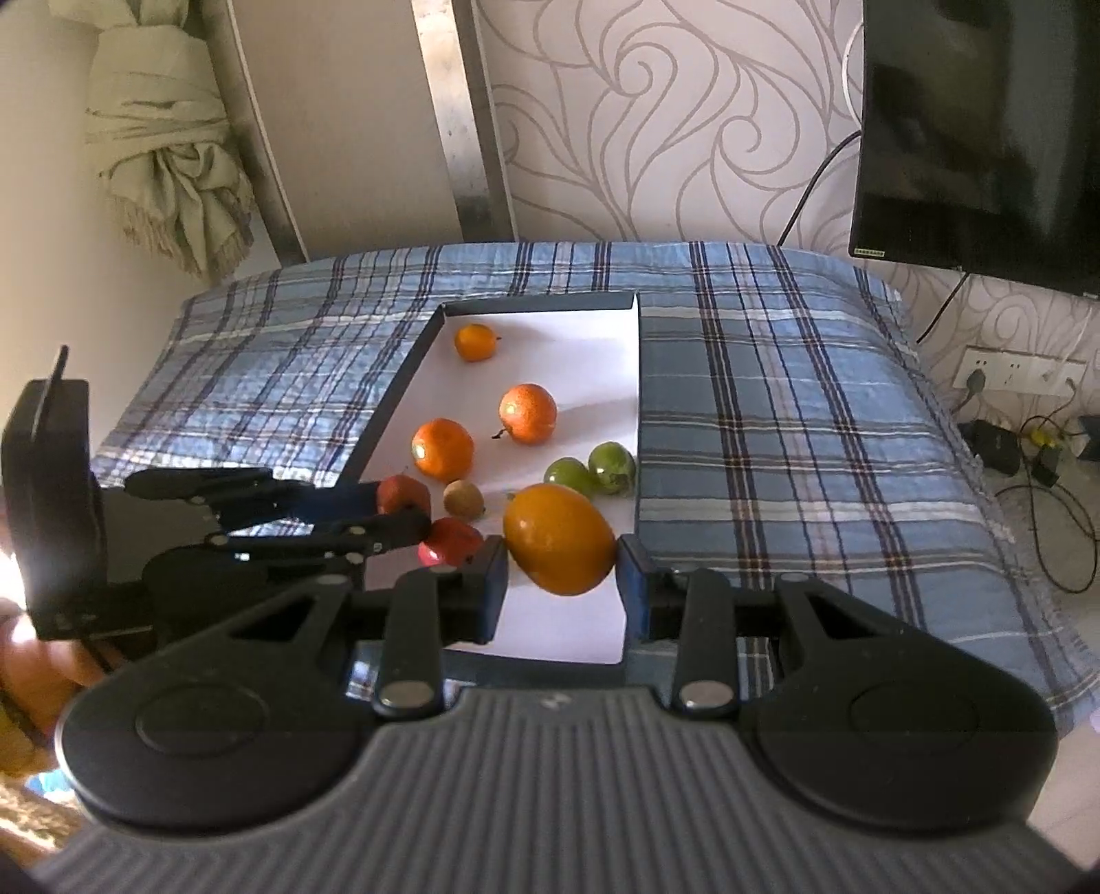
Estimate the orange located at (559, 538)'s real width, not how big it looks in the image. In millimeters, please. ~35 millimeters
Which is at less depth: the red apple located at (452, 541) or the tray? The red apple
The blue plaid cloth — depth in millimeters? ~326 millimeters
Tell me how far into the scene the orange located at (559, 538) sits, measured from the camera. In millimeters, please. ~138 millimeters
